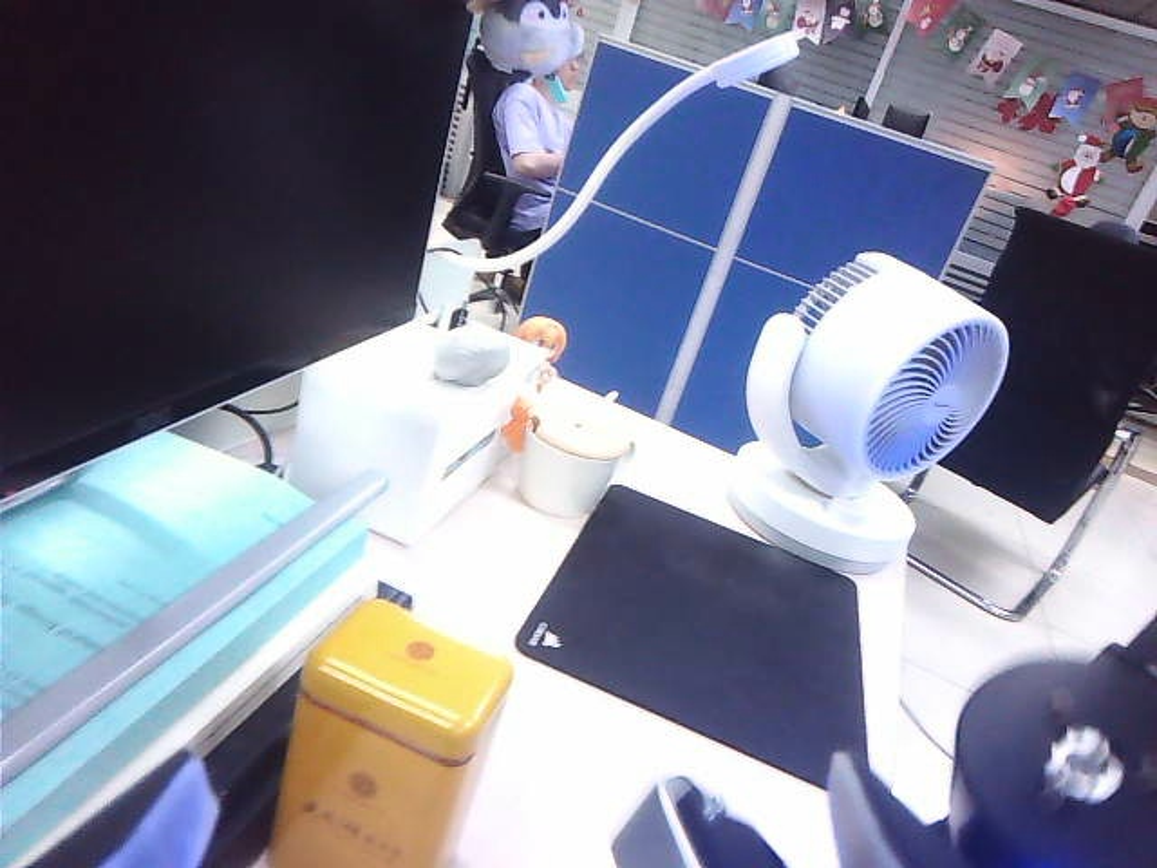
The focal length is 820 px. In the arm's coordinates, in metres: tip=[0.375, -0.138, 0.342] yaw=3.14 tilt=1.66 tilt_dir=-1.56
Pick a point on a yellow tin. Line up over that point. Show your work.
Yellow tin: at (400, 700)
Spot straight below the gripper: below the picture
Gap right in the picture ~ -0.038 m
Gap up in the picture ~ 0.203 m
Picture right, in the arm's axes = (cos(yaw), sin(yaw)) = (cos(3.14), sin(3.14)) = (-1.000, 0.002)
Picture up, in the arm's axes = (-sin(yaw), cos(yaw)) = (-0.002, -1.000)
Move = gap right * picture right + gap up * picture up = -0.038 * (-1.000, 0.002) + 0.203 * (-0.002, -1.000) = (0.038, -0.203) m
Target = tip + move = (0.375, -0.138) + (0.038, -0.203) = (0.413, -0.341) m
Distance to move = sqrt(0.038**2 + (-0.203)**2) = 0.207 m
Lined up before the move (within 0.02 m)? 0.207 >= 0.02, so no
